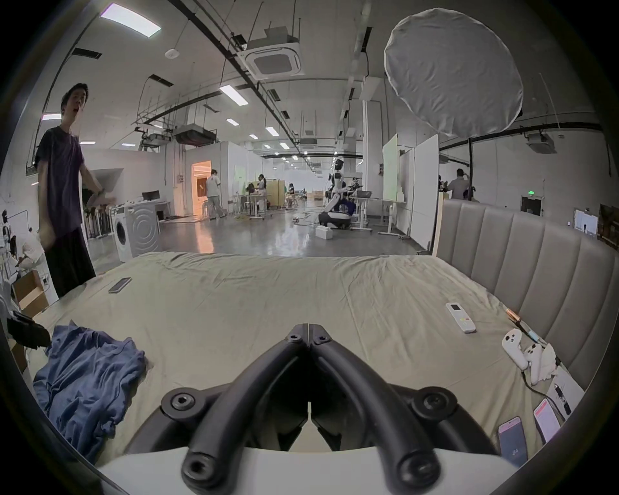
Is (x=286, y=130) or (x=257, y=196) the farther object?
(x=286, y=130)

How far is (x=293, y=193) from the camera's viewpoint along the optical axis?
21.508ft

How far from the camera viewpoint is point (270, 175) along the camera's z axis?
6783mm

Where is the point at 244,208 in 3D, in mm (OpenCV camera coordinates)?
(-2397, -1470, 6406)

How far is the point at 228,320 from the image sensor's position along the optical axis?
45.0 centimetres

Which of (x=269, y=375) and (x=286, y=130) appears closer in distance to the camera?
(x=269, y=375)

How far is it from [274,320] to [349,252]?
219.6cm

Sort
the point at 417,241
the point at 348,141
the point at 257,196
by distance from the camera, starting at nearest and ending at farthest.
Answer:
1. the point at 417,241
2. the point at 257,196
3. the point at 348,141

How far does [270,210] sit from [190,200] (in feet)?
11.377

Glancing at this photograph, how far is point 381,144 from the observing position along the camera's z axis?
16.291 feet

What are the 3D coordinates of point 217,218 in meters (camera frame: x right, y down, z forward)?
(-3.049, -0.976, 5.545)

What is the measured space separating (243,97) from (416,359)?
217.96 inches

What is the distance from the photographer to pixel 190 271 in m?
0.734

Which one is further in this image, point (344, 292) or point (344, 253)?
point (344, 253)

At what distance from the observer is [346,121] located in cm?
595.1

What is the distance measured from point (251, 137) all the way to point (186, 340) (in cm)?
816.0

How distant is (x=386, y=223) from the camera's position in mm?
4682

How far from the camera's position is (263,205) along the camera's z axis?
6.132 metres

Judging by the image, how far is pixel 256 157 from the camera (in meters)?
6.715

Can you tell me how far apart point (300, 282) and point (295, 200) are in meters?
6.287

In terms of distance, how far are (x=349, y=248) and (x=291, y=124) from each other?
665.3 cm

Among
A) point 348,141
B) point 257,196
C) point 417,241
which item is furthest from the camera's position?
point 348,141

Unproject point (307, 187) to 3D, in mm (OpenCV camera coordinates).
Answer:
(-73, -2250, 6592)
